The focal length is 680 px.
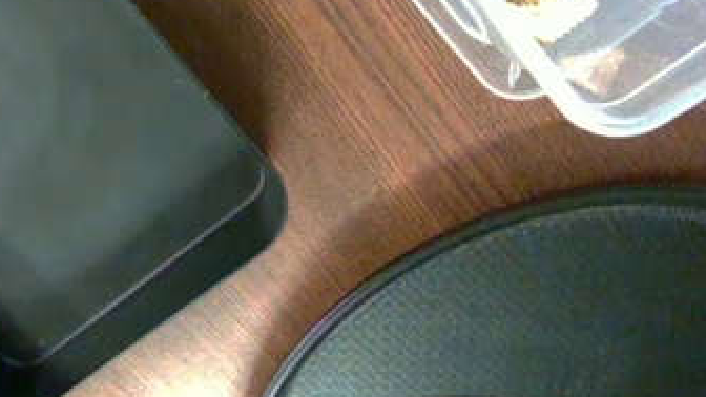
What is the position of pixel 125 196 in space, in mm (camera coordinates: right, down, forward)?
(-104, -1, 299)

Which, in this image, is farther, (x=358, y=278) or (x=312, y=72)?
(x=358, y=278)

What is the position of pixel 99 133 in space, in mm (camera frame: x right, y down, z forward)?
(-112, -29, 289)

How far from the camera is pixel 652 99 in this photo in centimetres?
20.2

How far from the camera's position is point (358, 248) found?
1.059 ft

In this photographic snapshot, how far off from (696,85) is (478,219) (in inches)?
5.25

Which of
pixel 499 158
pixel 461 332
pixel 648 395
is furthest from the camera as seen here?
pixel 648 395

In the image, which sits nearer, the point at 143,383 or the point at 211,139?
the point at 211,139

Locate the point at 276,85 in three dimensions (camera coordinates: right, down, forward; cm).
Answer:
(-3.4, -4.9, 29.4)

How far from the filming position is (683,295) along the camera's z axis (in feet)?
1.132

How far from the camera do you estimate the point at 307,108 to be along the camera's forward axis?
299 millimetres

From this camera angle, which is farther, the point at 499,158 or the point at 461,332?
the point at 461,332

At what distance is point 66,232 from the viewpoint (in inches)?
11.86

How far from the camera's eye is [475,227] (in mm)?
320

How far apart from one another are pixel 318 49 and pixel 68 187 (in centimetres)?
12.7

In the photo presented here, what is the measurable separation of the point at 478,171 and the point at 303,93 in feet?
0.279

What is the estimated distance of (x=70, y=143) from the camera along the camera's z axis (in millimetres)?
289

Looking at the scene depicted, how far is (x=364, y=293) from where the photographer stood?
12.71 inches

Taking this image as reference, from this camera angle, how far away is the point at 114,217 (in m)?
0.302

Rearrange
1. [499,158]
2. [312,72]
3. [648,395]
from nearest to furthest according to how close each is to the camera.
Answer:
[312,72] < [499,158] < [648,395]

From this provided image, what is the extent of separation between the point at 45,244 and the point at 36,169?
37 mm

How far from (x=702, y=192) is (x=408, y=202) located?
0.410 feet
